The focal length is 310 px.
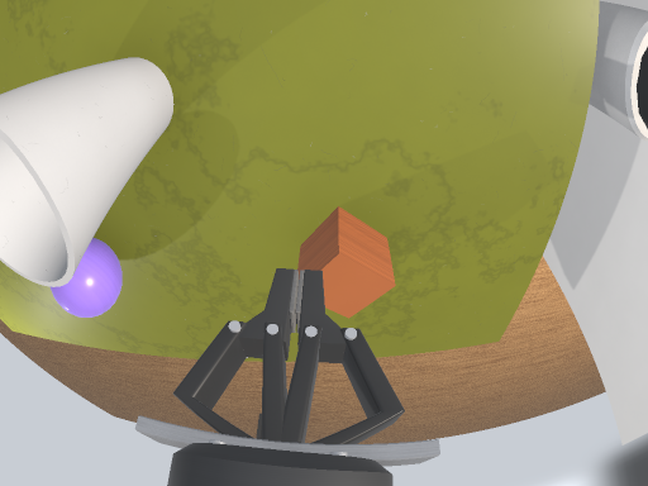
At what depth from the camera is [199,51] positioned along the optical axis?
12.7 cm

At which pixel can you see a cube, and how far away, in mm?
(348, 262), 164 mm

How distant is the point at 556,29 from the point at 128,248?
0.33 m

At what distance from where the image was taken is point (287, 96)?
0.14 meters

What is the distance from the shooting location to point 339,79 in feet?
0.45

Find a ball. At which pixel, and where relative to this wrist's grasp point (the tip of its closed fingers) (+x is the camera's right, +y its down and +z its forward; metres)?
(91, 282), offset (-0.158, 0.011, 0.034)

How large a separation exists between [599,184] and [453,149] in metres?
0.26

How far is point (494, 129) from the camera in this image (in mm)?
150

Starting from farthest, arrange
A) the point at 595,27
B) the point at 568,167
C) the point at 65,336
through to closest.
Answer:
the point at 65,336, the point at 568,167, the point at 595,27

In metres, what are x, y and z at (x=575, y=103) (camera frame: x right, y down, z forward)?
(0.152, -0.085, 0.130)

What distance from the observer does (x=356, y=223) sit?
192 mm

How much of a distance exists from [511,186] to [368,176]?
9.7cm

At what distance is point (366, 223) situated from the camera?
0.20 metres

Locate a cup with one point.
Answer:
[72, 158]

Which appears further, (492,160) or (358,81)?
(492,160)

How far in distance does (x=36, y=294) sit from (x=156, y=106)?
0.39 m

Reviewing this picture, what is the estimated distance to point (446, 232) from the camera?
202mm

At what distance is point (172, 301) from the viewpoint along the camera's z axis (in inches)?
10.60

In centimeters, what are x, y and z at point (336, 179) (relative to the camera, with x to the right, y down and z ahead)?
(0.7, -3.7, 17.8)
